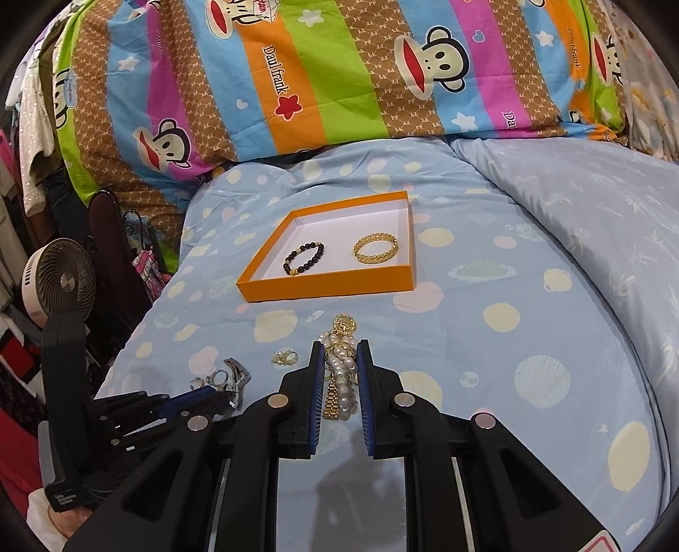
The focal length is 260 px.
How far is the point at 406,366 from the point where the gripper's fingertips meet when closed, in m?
0.09

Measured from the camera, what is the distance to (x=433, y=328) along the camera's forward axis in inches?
8.40

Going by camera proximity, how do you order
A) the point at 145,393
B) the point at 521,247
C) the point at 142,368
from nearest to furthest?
the point at 145,393, the point at 521,247, the point at 142,368

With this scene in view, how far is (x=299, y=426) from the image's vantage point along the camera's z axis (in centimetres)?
6.7

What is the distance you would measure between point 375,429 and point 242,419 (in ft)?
0.12

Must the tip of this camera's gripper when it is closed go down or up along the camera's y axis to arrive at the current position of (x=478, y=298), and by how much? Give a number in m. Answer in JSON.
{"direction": "up", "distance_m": 0.025}

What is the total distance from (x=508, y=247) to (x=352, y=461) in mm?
276

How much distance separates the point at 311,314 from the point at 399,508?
20.0 cm

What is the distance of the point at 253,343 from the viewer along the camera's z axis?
26.2 centimetres

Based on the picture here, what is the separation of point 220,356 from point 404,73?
67.6 cm

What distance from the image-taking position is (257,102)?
527 mm

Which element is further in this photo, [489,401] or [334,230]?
[334,230]

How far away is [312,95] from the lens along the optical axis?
524 millimetres

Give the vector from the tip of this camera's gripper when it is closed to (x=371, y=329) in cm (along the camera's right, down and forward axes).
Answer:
(2.6, 0.2, 10.3)

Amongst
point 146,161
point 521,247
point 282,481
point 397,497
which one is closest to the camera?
point 397,497

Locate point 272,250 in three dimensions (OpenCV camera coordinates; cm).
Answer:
(-10.3, -5.4, 38.8)

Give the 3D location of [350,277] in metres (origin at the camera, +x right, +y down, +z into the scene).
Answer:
(0.010, -0.008, 0.260)

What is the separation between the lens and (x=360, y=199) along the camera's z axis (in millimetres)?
414

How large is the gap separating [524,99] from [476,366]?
740 millimetres

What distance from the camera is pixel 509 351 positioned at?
0.17 meters

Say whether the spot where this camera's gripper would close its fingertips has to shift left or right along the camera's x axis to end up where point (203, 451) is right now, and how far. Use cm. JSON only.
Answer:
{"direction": "left", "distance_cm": 3.7}

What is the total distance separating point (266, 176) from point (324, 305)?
0.52m

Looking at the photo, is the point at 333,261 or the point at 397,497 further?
the point at 333,261

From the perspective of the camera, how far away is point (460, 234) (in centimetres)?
30.9

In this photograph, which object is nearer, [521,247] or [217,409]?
[217,409]

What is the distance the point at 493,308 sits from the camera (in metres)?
0.21

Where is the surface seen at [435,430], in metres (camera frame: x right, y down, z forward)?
(0.025, 0.039, 0.060)
